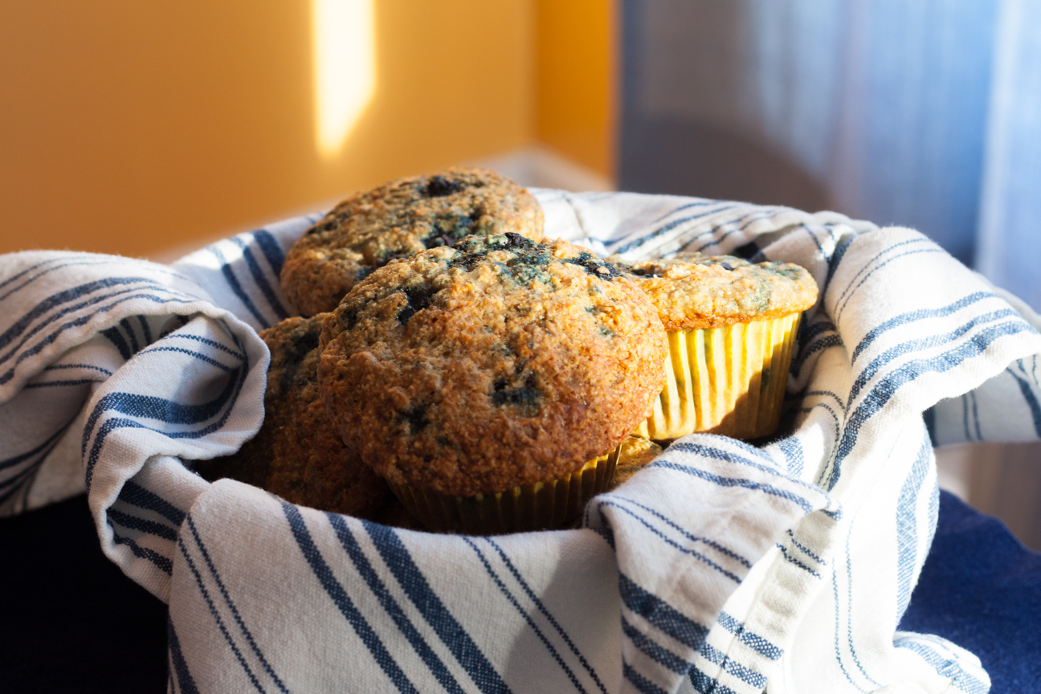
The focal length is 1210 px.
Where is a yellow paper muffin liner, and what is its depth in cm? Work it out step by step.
Pixel: (512, 502)
Edges: (412, 514), (610, 483)
Size in pixels = sqrt((610 - 412)^2 + (514 - 483)^2) = 200 px
Real size ≈ 4.7 cm
Distance = focal length * real size / size in pixels = 1210 * 4.7 / 200 = 28.4 cm
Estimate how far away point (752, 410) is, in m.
0.334
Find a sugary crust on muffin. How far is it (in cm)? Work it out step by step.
Pixel: (491, 365)
Edges: (322, 384), (665, 340)
Size in pixels = sqrt((665 - 322)^2 + (384 - 340)^2) = 346 px
Real size ≈ 8.1 cm
Distance = focal length * real size / size in pixels = 1210 * 8.1 / 346 = 28.3 cm
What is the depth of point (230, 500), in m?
0.260
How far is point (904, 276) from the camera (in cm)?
33.1
